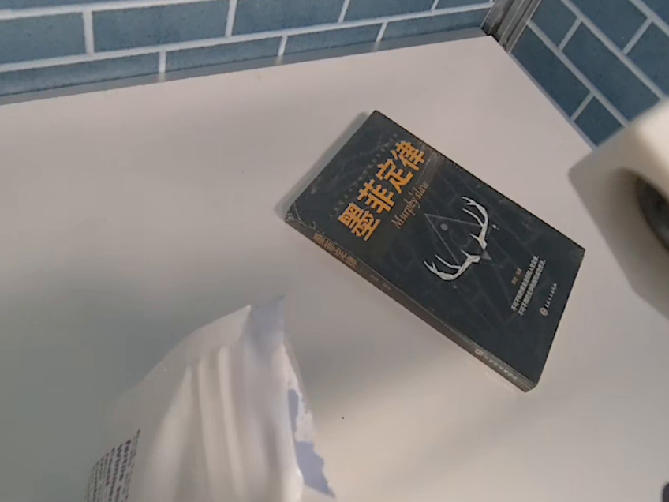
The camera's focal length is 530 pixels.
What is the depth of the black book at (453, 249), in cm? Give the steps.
True span ≈ 20.6 cm
Endpoints: (328, 161), (558, 323)
Span in the image = √((558 − 328)² + (323 − 161)²) = 281 px
Depth = focal length × true span / span in the image = 530 × 20.6 / 281 = 38.9 cm
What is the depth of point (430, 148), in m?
0.45
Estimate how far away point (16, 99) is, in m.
0.40
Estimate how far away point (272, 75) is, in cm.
47.5
